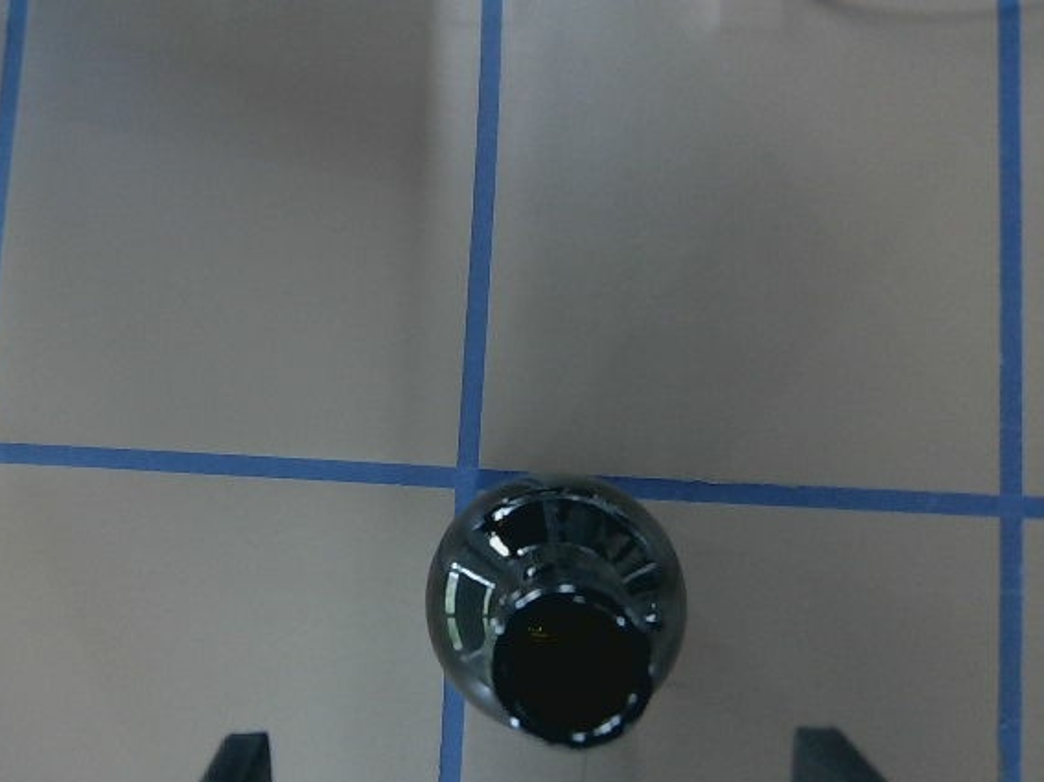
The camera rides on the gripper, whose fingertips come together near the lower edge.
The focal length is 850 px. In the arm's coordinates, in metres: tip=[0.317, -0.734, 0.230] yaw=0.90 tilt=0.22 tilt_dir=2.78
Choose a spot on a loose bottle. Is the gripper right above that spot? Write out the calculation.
Loose bottle: at (568, 615)
Going straight down, the gripper lands at: (523, 623)
Error right in the image ~ 0.007 m
Error up in the image ~ 0.028 m
Image right, in the arm's axes = (cos(yaw), sin(yaw)) = (cos(0.90), sin(0.90)) = (0.622, 0.783)
Image up, in the arm's axes = (-sin(yaw), cos(yaw)) = (-0.783, 0.622)
Move = error right * image right + error up * image up = 0.007 * (0.622, 0.783) + 0.028 * (-0.783, 0.622) = (-0.018, 0.023) m
Goal = tip + move = (0.317, -0.734) + (-0.018, 0.023) = (0.299, -0.711) m
Distance to move = sqrt((-0.018)**2 + 0.023**2) = 0.029 m
Lined up (within 0.02 m)? 0.029 >= 0.02, so no
